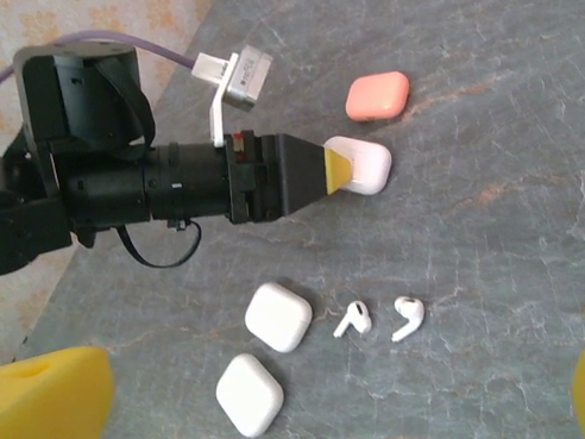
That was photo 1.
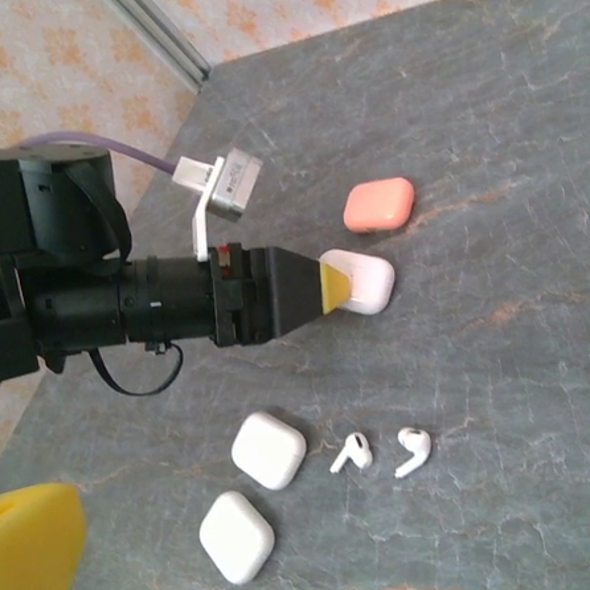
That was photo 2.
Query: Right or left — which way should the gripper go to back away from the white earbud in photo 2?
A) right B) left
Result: B
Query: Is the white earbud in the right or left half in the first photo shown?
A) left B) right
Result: B
